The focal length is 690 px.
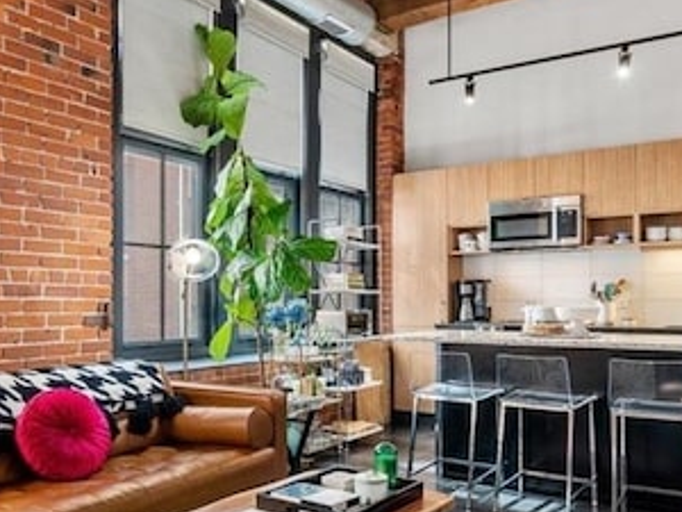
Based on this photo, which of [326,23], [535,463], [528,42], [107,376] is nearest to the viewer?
[107,376]

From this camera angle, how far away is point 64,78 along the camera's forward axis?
12.0 ft

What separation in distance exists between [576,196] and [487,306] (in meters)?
1.27

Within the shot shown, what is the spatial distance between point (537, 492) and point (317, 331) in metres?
1.75

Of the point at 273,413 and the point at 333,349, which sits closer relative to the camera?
the point at 273,413

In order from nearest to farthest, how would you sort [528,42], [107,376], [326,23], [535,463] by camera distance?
1. [107,376]
2. [535,463]
3. [326,23]
4. [528,42]

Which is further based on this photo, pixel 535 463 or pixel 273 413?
pixel 535 463

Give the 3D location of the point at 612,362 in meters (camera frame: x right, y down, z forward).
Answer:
(1.42, 0.57, 3.66)

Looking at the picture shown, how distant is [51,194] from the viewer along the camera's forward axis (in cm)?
354

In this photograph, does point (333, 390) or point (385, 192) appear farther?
point (385, 192)

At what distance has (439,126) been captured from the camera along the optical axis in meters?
7.06

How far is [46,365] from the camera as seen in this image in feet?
11.2

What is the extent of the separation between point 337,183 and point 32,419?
4044mm

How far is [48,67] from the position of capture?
357cm

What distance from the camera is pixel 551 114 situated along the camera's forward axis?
644 centimetres

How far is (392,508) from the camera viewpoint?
88.4 inches

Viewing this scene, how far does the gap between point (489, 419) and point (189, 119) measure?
274 centimetres

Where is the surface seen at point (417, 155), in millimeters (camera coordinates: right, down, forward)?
(755, -988, 7179)

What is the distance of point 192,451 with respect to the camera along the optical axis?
329cm

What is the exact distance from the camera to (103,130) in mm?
3879

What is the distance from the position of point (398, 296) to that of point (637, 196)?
2.25m

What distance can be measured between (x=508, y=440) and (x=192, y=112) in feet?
9.53

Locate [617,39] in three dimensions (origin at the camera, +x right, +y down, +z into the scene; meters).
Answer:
(2.31, -1.79, 6.14)
